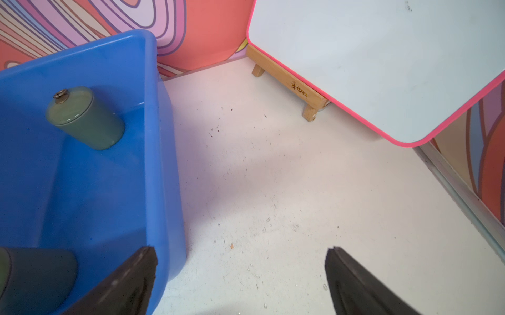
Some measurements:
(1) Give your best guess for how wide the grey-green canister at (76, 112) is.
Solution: 7.8 cm
